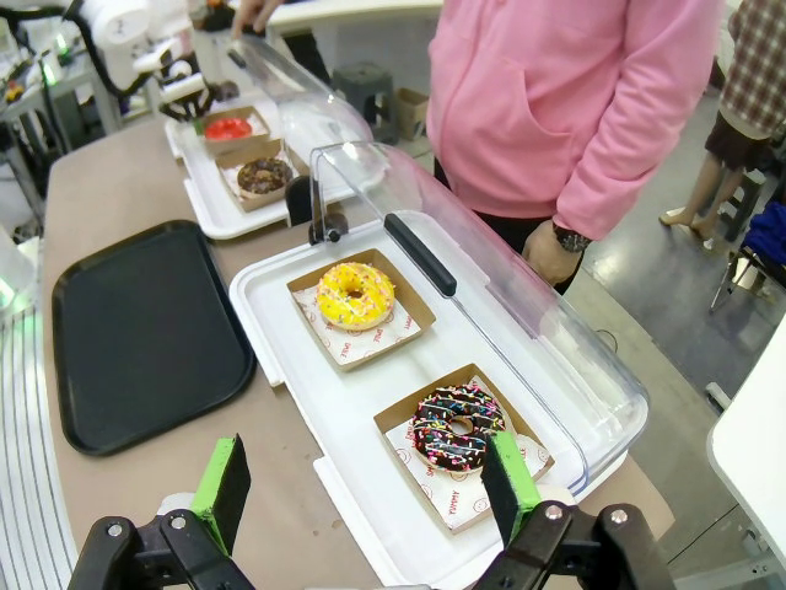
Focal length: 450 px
| object width the donut at 356,298 | 9 centimetres |
